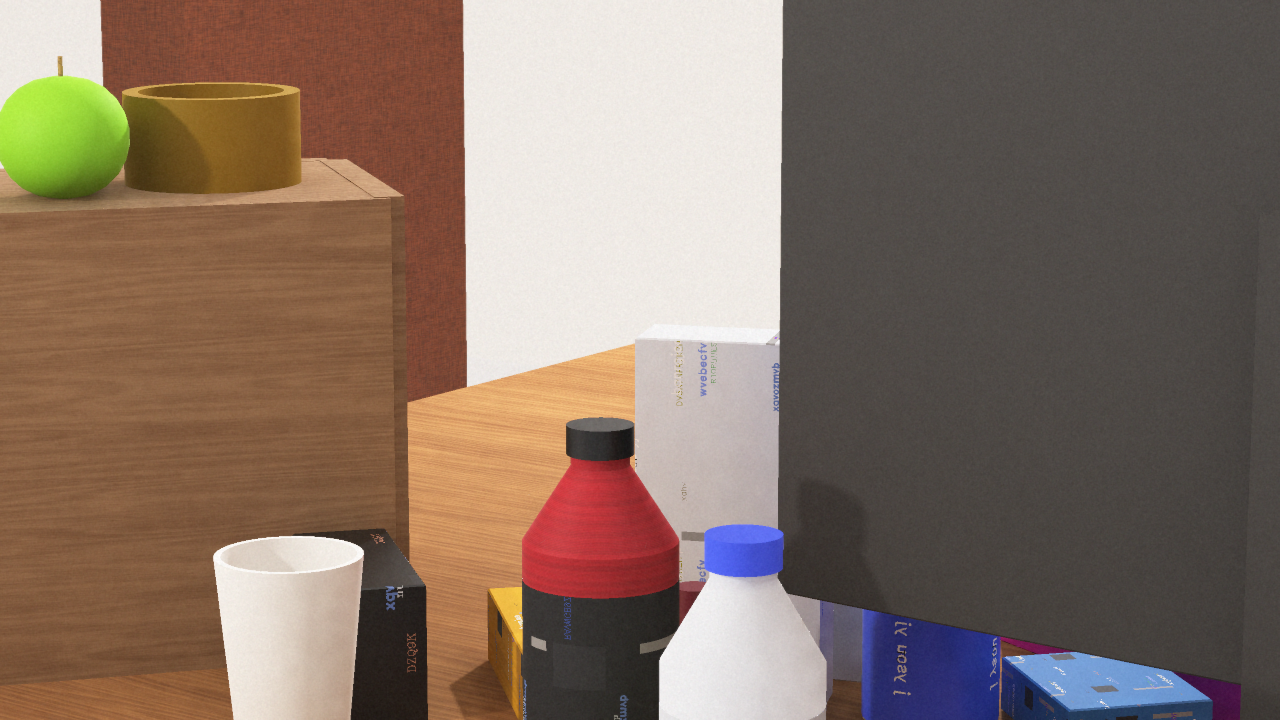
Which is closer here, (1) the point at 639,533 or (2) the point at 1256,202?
(2) the point at 1256,202

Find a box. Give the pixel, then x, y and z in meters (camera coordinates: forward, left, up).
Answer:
(1095, 690), at (1.414, -0.214, -0.155)

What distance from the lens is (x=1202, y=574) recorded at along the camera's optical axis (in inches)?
49.26

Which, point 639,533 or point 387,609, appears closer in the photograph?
point 639,533

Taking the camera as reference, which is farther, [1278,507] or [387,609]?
[387,609]

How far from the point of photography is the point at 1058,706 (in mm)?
1398

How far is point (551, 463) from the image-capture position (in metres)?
2.007

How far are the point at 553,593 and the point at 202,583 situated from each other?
298 millimetres

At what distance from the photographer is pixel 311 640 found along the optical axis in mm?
1329

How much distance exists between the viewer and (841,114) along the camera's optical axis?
4.362 feet

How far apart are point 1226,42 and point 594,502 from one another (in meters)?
0.330

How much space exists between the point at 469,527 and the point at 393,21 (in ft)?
6.676

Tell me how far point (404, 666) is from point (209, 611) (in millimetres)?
142

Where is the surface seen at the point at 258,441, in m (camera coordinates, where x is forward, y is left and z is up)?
(1.527, 0.193, -0.041)

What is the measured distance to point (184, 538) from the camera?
5.004 ft

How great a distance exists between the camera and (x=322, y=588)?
1.325m

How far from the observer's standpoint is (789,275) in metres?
1.360

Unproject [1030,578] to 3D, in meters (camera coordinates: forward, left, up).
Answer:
(1.304, -0.169, -0.095)
